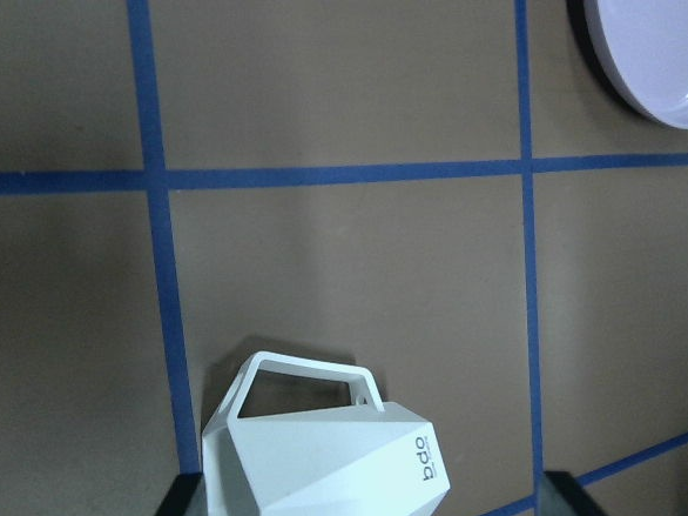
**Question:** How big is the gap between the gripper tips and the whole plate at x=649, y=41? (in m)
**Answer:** ~0.404 m

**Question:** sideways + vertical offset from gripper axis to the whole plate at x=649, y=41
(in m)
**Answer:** 0.223 m to the right, 0.211 m up

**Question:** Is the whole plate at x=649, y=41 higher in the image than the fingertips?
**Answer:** yes

